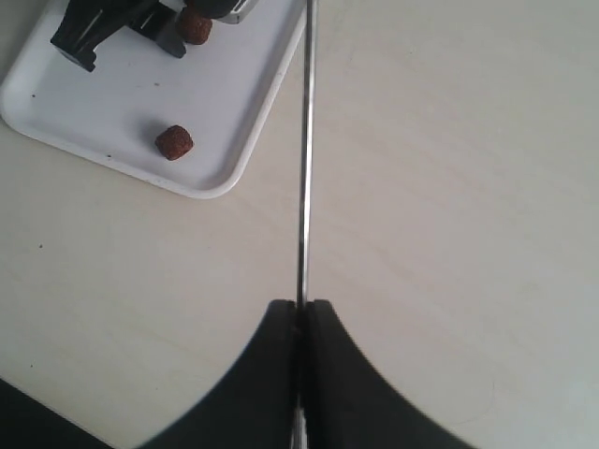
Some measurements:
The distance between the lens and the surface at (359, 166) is 351 mm.
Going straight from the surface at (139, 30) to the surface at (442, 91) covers 236 mm.
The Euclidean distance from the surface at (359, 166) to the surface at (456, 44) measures 129 mm.
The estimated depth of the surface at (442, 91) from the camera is 365 mm.
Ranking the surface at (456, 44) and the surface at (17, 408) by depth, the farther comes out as the surface at (456, 44).
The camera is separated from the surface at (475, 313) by 332 mm.
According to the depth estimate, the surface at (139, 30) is 347 mm from the camera.
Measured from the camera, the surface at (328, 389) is 77 mm away.
